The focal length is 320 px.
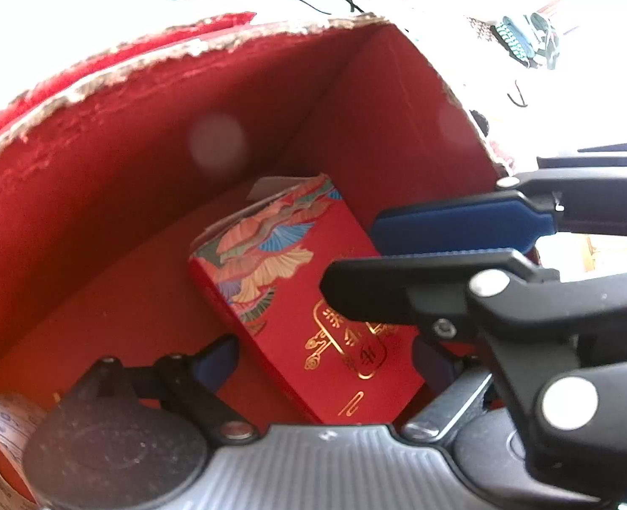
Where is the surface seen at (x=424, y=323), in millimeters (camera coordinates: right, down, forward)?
(24, 15, 64)

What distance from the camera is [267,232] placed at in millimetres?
149

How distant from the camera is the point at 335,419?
0.462 ft

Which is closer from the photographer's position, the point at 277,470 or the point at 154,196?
the point at 277,470

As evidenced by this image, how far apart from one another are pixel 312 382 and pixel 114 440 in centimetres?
10.6

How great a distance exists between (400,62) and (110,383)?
148 millimetres

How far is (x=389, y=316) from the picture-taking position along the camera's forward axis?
3.04 inches

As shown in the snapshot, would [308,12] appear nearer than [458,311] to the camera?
No

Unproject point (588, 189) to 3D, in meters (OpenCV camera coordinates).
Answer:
(0.085, -0.021, 0.068)

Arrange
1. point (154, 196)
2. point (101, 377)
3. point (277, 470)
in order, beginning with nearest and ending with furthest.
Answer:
point (277, 470) < point (101, 377) < point (154, 196)

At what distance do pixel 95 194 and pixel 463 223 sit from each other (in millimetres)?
125

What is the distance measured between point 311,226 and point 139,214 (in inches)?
3.35

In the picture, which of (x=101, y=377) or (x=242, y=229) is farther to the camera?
(x=242, y=229)

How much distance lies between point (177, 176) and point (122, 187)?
0.094 feet

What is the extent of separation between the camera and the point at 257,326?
138 mm

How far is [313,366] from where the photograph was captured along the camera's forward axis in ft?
0.470

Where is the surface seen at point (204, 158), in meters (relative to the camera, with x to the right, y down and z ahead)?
(-0.047, -0.041, 0.124)

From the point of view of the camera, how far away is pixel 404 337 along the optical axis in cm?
16.3

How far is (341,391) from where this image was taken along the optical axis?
5.72 inches

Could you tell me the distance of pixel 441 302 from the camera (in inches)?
2.48

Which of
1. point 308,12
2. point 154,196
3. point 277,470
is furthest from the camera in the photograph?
point 308,12

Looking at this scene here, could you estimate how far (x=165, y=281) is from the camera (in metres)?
0.173

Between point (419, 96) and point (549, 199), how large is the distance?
0.061 metres
